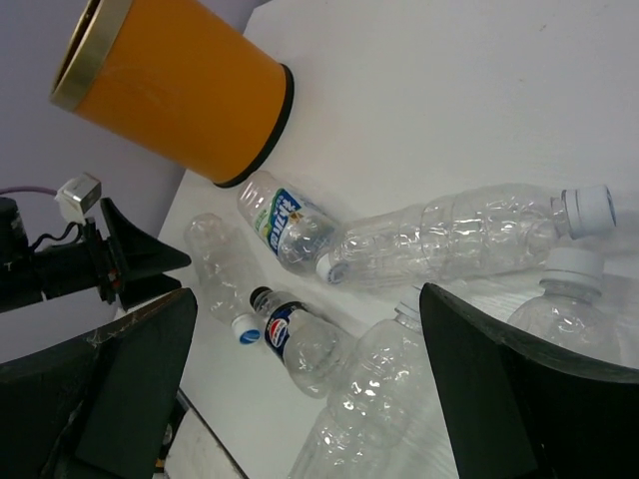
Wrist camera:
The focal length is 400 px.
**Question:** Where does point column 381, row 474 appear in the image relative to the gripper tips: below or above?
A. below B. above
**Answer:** A.

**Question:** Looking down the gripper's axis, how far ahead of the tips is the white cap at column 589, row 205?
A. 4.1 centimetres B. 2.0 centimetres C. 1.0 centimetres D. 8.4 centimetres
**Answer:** D.

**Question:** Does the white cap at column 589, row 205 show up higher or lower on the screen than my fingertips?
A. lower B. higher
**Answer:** B.

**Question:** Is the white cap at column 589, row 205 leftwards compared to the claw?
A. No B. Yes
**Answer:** A.

